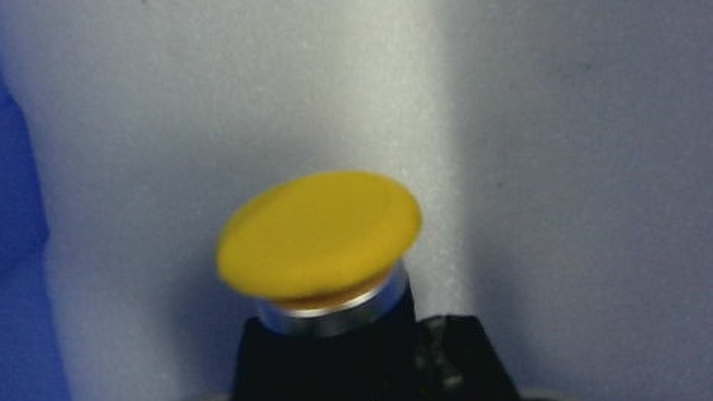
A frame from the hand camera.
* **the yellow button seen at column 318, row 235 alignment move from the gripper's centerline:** left 0.010 m; up 0.036 m
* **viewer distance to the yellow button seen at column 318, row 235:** 0.133 m
